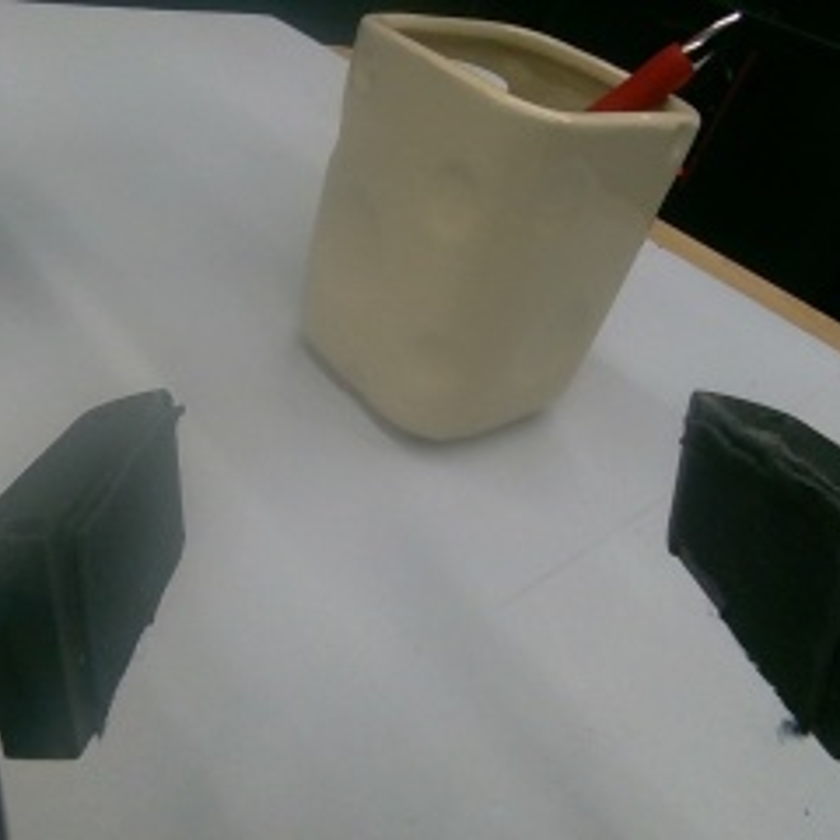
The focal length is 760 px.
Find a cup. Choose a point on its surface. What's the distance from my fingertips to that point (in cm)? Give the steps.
Where the fingertips would meet: at (426, 463), depth ≈ 11.2 cm
Cup: at (495, 190), depth ≈ 18.6 cm
Forward = object depth - fingertip depth = 18.6 - 11.2 = 7.4 cm
Right of the fingertips ≈ 2.3 cm
Down from the fingertips ≈ -6.2 cm
Total distance = √(forward² + right² + down²) = √(7.4² + 2.3² + (-6.2)²) = 9.9 cm
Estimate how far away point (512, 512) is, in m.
0.230
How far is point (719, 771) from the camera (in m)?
0.177
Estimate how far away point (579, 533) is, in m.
0.230
